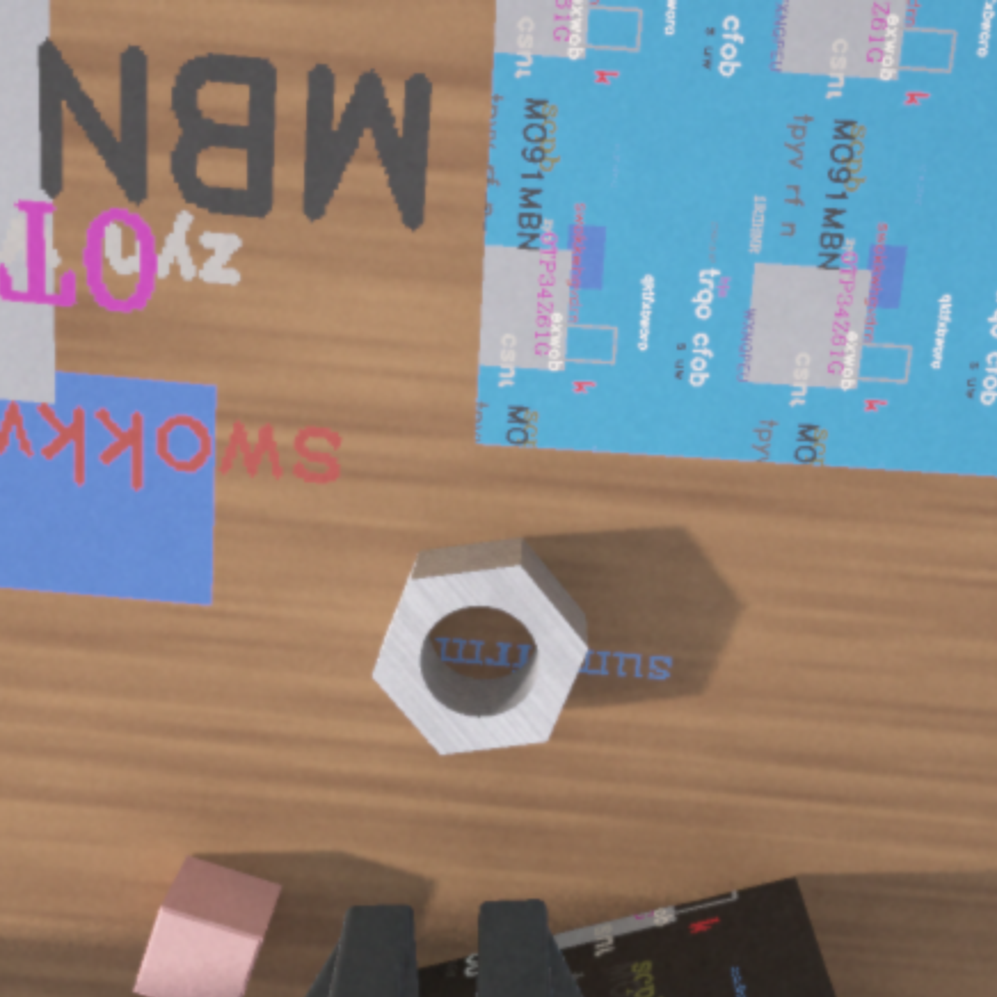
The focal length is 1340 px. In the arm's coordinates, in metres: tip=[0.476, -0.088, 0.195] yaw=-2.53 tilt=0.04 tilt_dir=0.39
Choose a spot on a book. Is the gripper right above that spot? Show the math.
Book: at (920, 202)
Going straight down, the gripper lands at: (489, 627)
Error right in the picture ≈ 0.081 m
Error up in the picture ≈ 0.088 m
Picture right, in the arm's axes = (cos(yaw), sin(yaw)) = (cos(-2.53), sin(-2.53)) = (-0.819, -0.574)
Picture up, in the arm's axes = (-sin(yaw), cos(yaw)) = (0.574, -0.819)
Move = error right × picture right + error up × picture up = 0.081 × (-0.819, -0.574) + 0.088 × (0.574, -0.819) = (-0.016, -0.119) m
Goal = tip + move = (0.476, -0.088) + (-0.016, -0.119) = (0.460, -0.207) m
Distance to move = √((-0.016)² + (-0.119)²) = 0.120 m
Lined up (within 0.02 m)? 0.120 ≥ 0.02, so no
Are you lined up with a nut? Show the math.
Nut: at (458, 696)
Going straight down, the gripper lands at: (489, 627)
Error right in the picture ≈ -0.007 m
Error up in the picture ≈ -0.011 m
Picture right, in the arm's axes = (cos(yaw), sin(yaw)) = (cos(-2.53), sin(-2.53)) = (-0.819, -0.574)
Picture up, in the arm's axes = (-sin(yaw), cos(yaw)) = (0.574, -0.819)
Move = error right × picture right + error up × picture up = -0.007 × (-0.819, -0.574) + (-0.011) × (0.574, -0.819) = (-0.001, 0.013) m
Goal = tip + move = (0.476, -0.088) + (-0.001, 0.013) = (0.475, -0.075) m
Distance to move = √((-0.001)² + 0.013²) = 0.013 m
Lined up (within 0.02 m)? 0.013 < 0.02, so yes
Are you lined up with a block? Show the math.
Block: at (206, 938)
Going straight down, the gripper lands at: (489, 627)
Error right in the picture ≈ -0.062 m
Error up in the picture ≈ -0.062 m
Picture right, in the arm's axes = (cos(yaw), sin(yaw)) = (cos(-2.53), sin(-2.53)) = (-0.819, -0.574)
Picture up, in the arm's axes = (-sin(yaw), cos(yaw)) = (0.574, -0.819)
Move = error right × picture right + error up × picture up = -0.062 × (-0.819, -0.574) + (-0.062) × (0.574, -0.819) = (0.015, 0.086) m
Goal = tip + move = (0.476, -0.088) + (0.015, 0.086) = (0.491, -0.002) m
Distance to move = √(0.015² + 0.086²) = 0.087 m
Lined up (within 0.02 m)? 0.087 ≥ 0.02, so no
